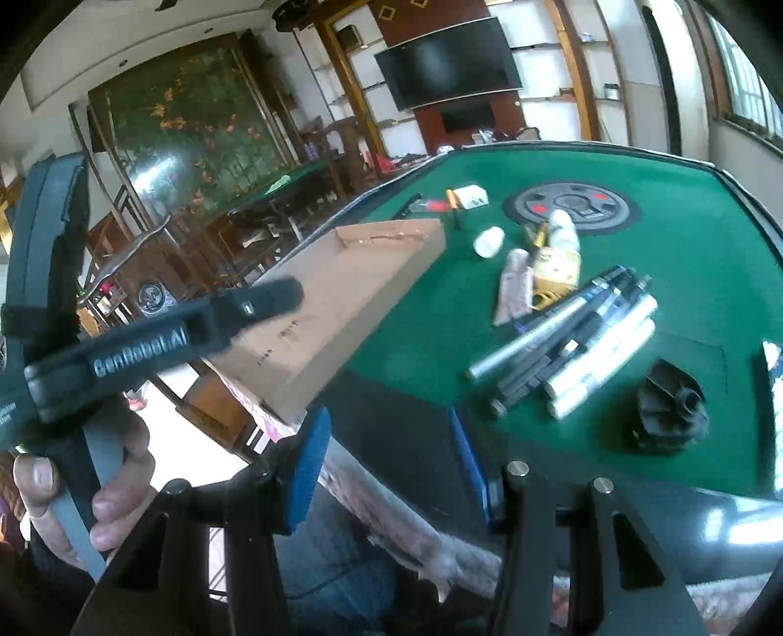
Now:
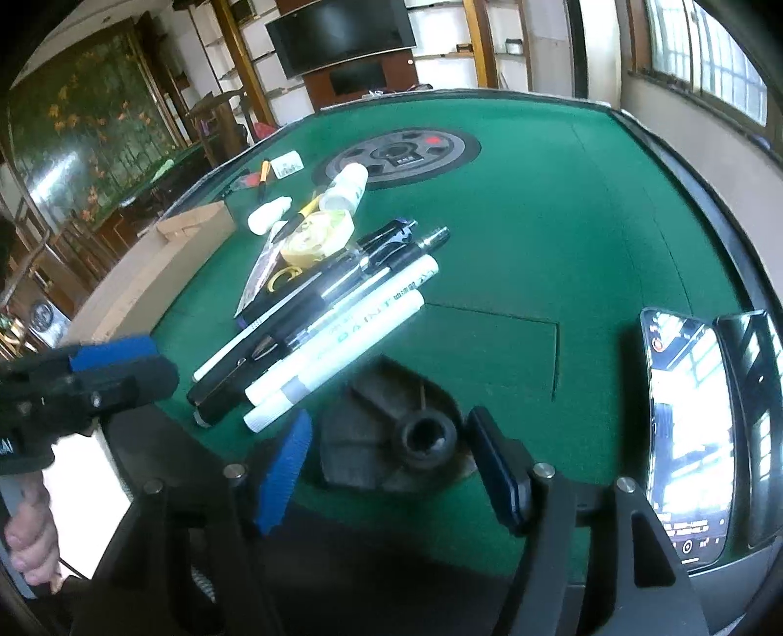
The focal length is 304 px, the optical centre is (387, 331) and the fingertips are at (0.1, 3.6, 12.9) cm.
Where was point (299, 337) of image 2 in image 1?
[592, 344]
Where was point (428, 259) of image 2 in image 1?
[650, 297]
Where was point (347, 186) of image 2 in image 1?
[571, 232]
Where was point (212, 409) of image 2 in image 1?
[513, 400]
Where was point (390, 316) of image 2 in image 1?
[638, 336]
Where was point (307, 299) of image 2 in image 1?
[588, 315]
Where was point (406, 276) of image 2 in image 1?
[642, 308]
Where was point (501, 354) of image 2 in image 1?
[700, 368]
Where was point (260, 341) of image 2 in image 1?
[560, 343]
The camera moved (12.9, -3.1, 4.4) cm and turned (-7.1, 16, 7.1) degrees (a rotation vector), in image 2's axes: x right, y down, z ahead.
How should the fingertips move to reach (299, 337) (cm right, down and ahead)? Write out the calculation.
Match in image 1: (592, 344)
Lens distortion: too large to triangulate
Estimated depth: about 16.1 cm
Right of the camera = (x - centre x) * depth / focal length = (299 - 387) * 16.1 / 304 = -4.7 cm
Down from the camera = (y - centre y) * depth / focal length = (337 - 331) * 16.1 / 304 = 0.3 cm
From the fingertips = (right, down, depth) - fingertips = (-4.7, 0.3, 16.1) - (0.1, 3.6, 12.9) = (-4.8, -3.3, 3.2) cm
If I closed now, would that point be between the fingertips? no
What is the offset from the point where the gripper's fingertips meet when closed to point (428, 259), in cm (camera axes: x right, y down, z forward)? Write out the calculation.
Match in image 1: (650, 297)
Lens distortion: too large to triangulate
Estimated depth: about 18.2 cm
Right of the camera: about 2.5 cm
Down from the camera: about -4.5 cm
From the fingertips = (right, down, depth) - fingertips = (2.5, -4.5, 18.2) - (0.1, 3.6, 12.9) = (2.4, -8.1, 5.3) cm
If I closed now, would that point be between the fingertips? no
